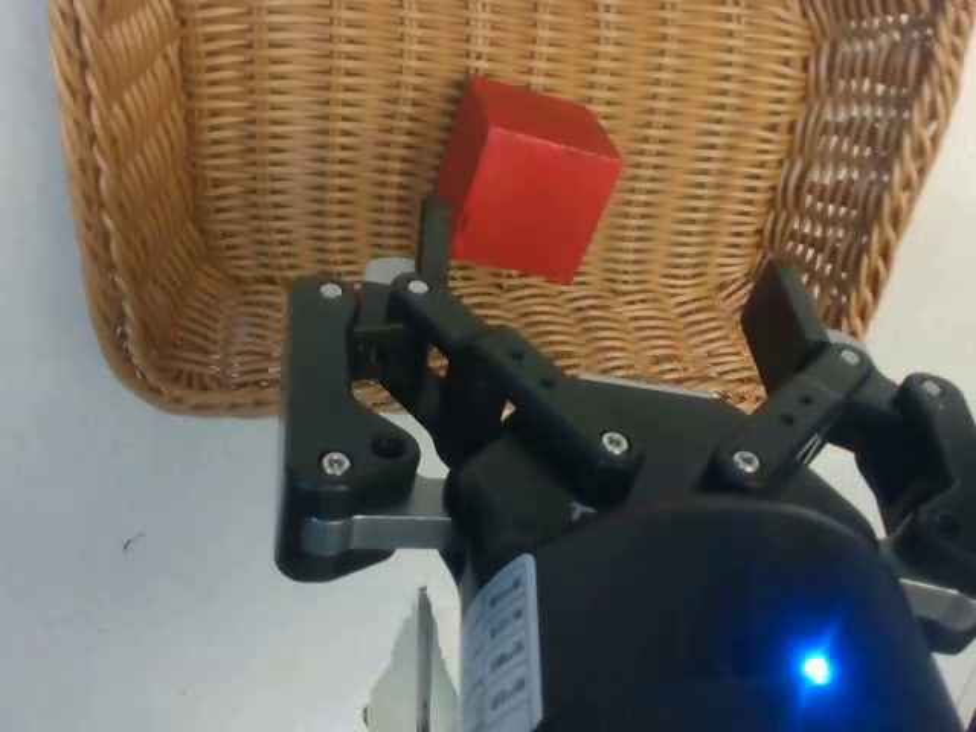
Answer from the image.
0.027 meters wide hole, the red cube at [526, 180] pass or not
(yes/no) no
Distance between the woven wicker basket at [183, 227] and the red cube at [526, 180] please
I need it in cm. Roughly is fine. approximately 13 centimeters
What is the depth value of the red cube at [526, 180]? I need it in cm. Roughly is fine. approximately 32 centimeters
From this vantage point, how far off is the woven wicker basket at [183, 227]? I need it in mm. approximately 352 millimeters
